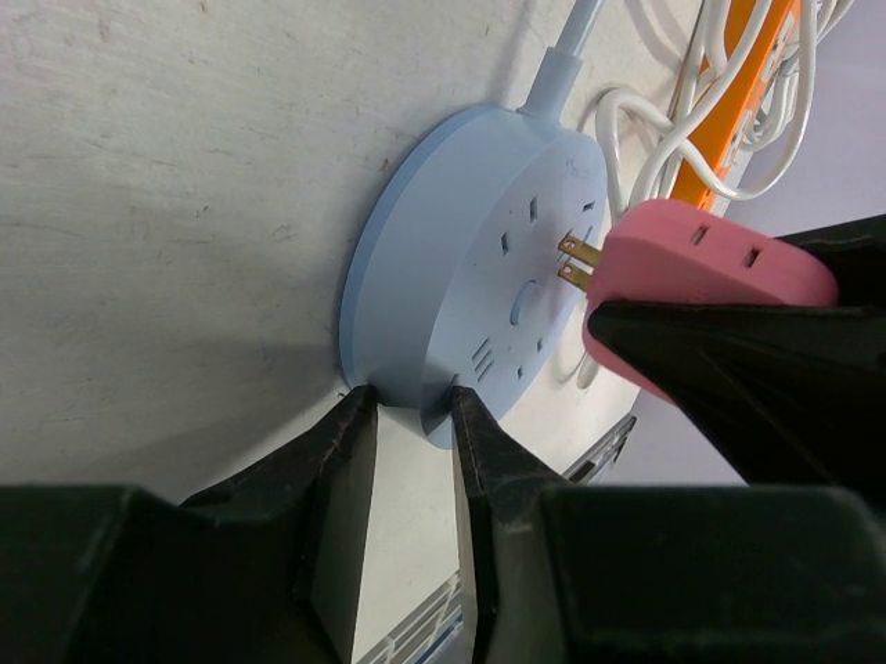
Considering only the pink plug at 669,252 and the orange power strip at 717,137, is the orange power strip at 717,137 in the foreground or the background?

The background

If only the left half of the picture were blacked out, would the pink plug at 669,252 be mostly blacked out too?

No

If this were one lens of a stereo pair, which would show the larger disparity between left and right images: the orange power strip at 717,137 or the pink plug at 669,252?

The pink plug

